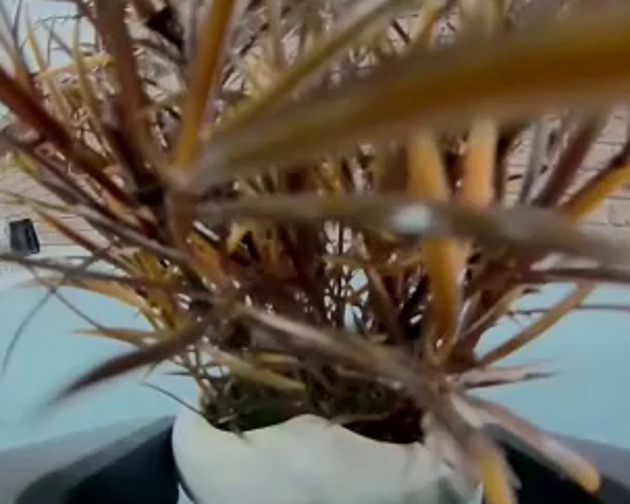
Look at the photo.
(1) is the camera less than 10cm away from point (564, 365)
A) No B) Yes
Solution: A
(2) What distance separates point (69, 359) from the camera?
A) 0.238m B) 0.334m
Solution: A
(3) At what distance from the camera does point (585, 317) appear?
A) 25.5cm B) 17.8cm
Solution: A
